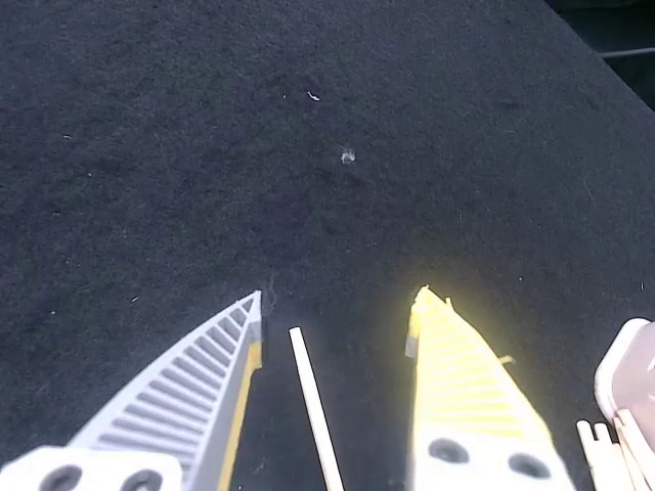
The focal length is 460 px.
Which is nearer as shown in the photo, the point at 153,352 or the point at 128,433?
the point at 128,433

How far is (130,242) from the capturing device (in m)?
0.184

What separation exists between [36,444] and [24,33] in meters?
0.168

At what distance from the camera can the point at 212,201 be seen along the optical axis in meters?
0.202

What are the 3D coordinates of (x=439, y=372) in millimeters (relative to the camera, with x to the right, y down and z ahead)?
(27, 29, 102)

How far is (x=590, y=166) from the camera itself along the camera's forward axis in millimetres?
298

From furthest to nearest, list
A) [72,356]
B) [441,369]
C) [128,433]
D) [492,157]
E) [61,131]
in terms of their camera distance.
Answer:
[492,157] → [61,131] → [72,356] → [441,369] → [128,433]

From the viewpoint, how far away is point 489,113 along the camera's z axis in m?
0.283

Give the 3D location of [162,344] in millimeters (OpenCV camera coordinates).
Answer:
(-57, 39, 174)

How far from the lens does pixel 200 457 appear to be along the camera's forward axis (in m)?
0.078

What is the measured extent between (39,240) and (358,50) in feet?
0.622

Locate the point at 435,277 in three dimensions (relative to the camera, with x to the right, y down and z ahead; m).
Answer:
(0.058, 0.019, 0.226)

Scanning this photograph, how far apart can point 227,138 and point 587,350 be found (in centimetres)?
21.2

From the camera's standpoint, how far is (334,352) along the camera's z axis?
195mm

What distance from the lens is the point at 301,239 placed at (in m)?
0.209

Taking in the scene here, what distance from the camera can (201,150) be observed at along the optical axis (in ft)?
0.685

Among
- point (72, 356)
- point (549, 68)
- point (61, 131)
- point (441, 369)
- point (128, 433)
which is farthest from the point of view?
point (549, 68)

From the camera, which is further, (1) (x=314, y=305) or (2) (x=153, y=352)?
(1) (x=314, y=305)

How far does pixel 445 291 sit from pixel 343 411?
78 mm

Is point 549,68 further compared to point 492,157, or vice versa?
point 549,68

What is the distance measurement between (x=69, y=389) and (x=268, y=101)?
0.498ft

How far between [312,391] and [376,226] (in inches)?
3.29

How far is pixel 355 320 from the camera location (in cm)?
20.3
